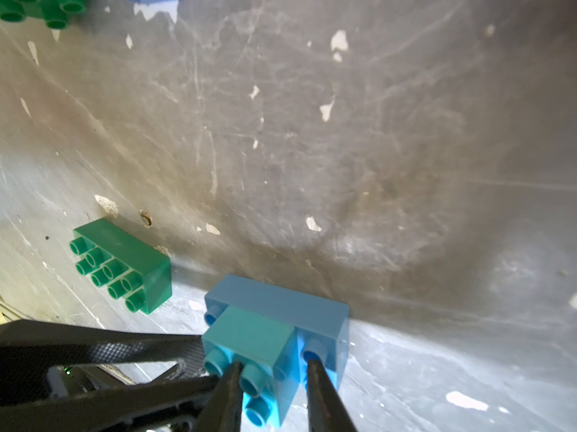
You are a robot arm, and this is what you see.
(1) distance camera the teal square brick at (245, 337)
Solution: Along the camera's viewing axis, the teal square brick at (245, 337) is 0.09 meters out.
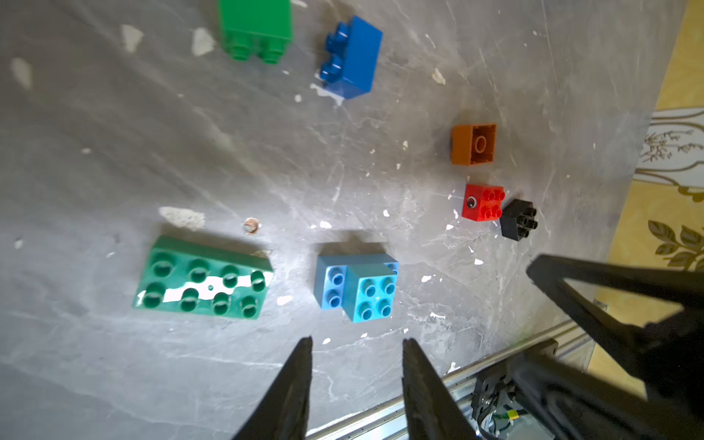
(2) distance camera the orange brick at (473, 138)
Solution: Along the camera's viewing axis, the orange brick at (473, 138) is 0.21 meters out.
